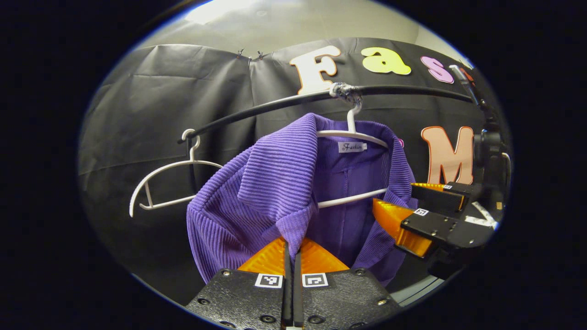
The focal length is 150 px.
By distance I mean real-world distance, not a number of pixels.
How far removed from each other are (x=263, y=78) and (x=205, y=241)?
857 mm

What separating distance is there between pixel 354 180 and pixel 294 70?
693mm

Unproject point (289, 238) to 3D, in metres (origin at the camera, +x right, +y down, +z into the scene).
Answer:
(-0.003, 0.065, 0.107)

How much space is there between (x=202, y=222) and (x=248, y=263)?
6.0 centimetres

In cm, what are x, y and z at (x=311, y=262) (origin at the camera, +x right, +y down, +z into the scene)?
(1.4, 7.7, 8.4)

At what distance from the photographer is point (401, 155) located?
6.78 inches

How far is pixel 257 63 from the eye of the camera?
0.693m

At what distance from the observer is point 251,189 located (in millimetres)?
113

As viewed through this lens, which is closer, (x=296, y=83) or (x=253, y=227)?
(x=253, y=227)

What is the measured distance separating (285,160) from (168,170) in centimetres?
43.1

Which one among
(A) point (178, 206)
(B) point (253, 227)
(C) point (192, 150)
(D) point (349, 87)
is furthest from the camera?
(A) point (178, 206)

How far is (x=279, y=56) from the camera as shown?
0.623 m

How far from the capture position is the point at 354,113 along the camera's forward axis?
18.1 cm

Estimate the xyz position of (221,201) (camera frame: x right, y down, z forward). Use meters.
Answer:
(-0.065, 0.035, 0.118)

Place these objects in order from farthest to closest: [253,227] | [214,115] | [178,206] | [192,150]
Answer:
[214,115], [178,206], [192,150], [253,227]

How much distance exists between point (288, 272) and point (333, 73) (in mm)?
698

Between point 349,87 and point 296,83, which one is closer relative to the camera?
point 349,87

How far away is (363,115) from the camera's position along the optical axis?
0.456 meters

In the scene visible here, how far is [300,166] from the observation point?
113mm

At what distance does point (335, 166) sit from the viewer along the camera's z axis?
19.5cm

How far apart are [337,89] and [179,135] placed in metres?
0.478

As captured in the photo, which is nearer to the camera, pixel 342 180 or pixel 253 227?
pixel 253 227

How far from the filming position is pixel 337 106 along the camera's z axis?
50.2 centimetres
